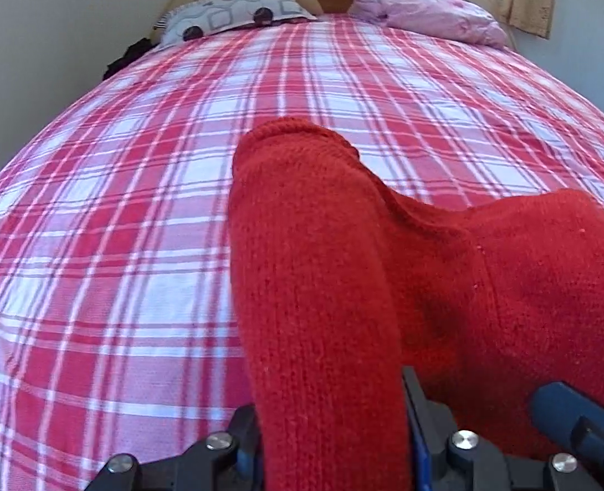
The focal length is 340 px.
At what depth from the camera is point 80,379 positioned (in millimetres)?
162

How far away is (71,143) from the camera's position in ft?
1.357

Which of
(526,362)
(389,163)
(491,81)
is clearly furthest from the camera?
(491,81)

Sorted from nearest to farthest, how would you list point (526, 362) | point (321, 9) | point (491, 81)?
point (526, 362) → point (491, 81) → point (321, 9)

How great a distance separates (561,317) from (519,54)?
1.832 meters

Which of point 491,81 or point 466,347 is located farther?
point 491,81

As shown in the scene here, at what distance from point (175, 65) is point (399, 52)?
51.5 cm

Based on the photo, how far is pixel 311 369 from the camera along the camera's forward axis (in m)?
0.076

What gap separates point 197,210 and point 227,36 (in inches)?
36.72

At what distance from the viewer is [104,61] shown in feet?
4.314

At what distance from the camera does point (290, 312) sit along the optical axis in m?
0.085

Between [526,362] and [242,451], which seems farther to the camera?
[526,362]

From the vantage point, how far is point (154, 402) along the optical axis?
0.505ft

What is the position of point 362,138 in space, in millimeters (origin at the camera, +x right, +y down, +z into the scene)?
(61, -115, 343)

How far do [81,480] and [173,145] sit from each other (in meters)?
0.333

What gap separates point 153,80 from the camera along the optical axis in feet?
1.992

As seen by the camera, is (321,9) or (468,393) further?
(321,9)

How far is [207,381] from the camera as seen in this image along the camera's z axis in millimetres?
163

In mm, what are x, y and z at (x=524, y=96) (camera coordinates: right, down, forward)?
(431, -322, 531)

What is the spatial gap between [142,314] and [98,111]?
0.505 meters

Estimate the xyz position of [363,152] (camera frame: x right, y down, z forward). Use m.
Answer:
(0.058, -0.093, 0.323)

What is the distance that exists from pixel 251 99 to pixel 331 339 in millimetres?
429

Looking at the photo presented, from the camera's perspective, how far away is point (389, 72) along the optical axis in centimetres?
54.9
